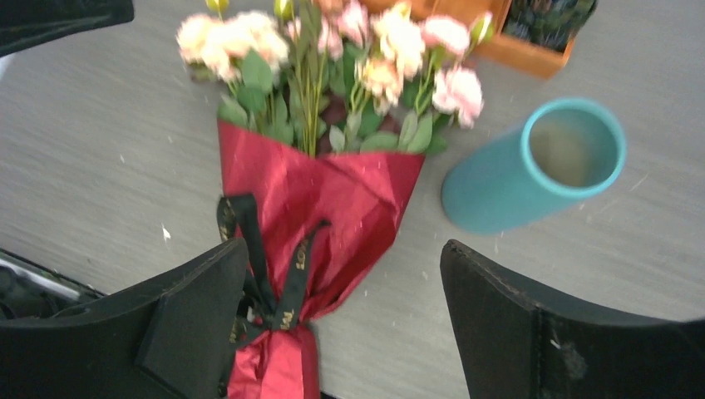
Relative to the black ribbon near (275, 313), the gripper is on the right.
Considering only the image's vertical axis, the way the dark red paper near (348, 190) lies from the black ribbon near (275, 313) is up.
